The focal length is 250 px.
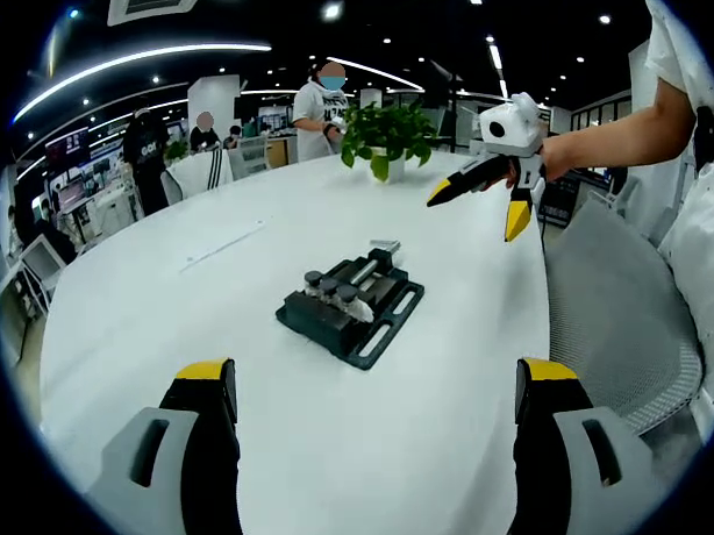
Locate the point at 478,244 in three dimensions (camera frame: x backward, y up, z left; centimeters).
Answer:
(-43.8, 4.3, -23.6)

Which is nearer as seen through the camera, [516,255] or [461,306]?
[461,306]

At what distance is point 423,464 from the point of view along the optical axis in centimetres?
14.4

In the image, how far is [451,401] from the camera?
191mm

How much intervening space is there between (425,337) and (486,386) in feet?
0.30

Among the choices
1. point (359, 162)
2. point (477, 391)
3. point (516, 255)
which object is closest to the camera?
point (477, 391)

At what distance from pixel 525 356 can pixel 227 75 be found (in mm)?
6857

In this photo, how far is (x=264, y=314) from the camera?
30.0 centimetres

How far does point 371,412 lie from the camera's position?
191mm

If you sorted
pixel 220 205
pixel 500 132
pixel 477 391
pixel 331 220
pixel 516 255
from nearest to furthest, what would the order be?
pixel 477 391 → pixel 500 132 → pixel 516 255 → pixel 331 220 → pixel 220 205

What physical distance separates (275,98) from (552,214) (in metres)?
6.56

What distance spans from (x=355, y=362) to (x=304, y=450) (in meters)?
0.10

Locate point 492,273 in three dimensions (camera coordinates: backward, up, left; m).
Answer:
(-0.356, -0.012, -0.218)

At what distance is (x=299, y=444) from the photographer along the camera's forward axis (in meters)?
0.16

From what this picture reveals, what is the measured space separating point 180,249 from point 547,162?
27.54 inches

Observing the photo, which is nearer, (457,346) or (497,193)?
(457,346)

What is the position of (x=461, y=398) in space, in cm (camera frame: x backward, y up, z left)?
(-19.3, -12.4, -9.5)

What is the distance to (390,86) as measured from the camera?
4980 millimetres

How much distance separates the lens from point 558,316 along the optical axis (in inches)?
10.35

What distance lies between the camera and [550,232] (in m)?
2.07

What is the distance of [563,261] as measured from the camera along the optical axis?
0.32 metres

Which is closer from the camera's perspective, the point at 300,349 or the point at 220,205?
the point at 300,349

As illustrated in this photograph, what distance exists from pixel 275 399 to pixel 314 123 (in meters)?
1.61
